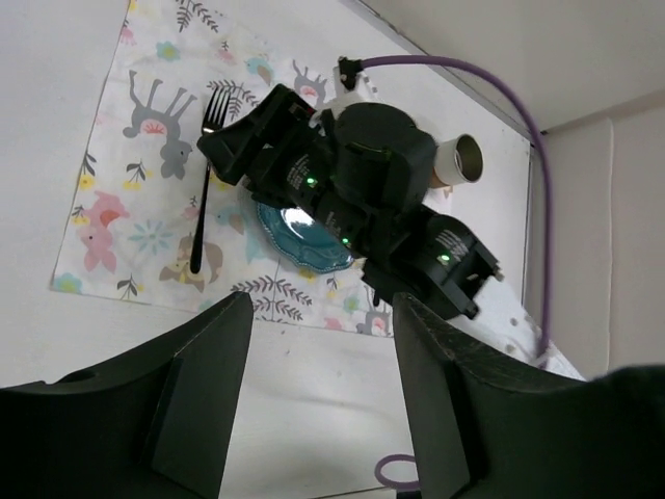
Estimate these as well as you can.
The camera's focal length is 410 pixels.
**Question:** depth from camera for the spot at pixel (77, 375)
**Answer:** 8cm or so.

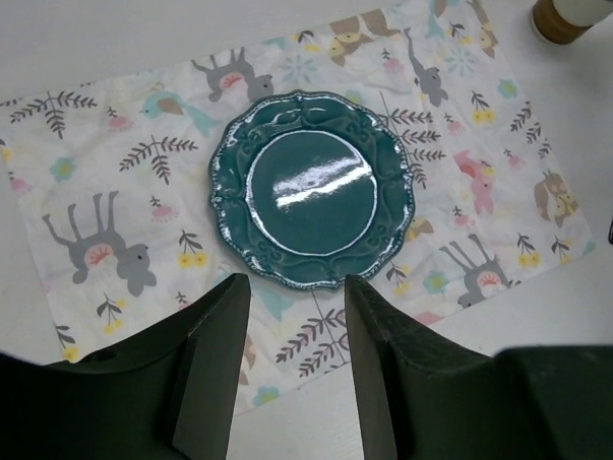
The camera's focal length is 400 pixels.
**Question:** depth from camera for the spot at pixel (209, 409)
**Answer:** 9cm or so.

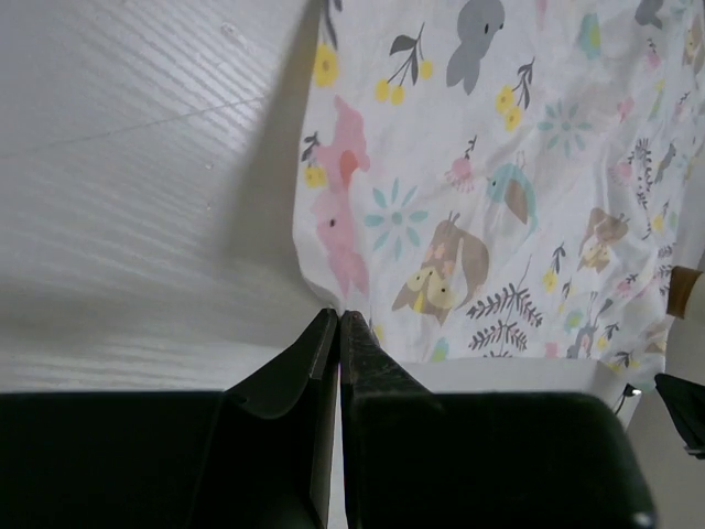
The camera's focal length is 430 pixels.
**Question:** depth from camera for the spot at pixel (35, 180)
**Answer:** 11cm or so.

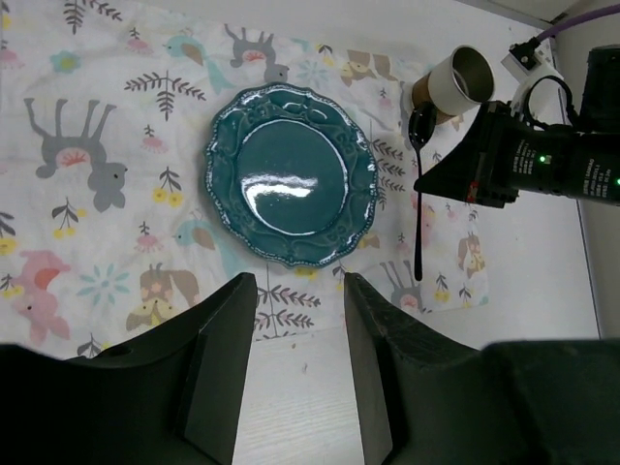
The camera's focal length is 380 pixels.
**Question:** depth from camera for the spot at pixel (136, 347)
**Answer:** 8cm or so.

